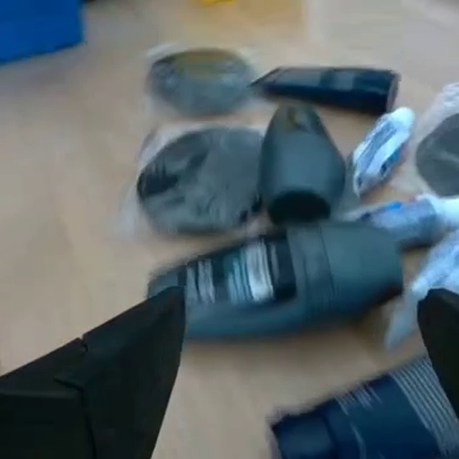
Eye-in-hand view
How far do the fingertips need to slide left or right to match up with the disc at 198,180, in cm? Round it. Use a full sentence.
The sideways correction needed to align the end effector with the disc at 198,180 is 5 cm left.

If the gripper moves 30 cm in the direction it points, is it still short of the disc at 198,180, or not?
No.

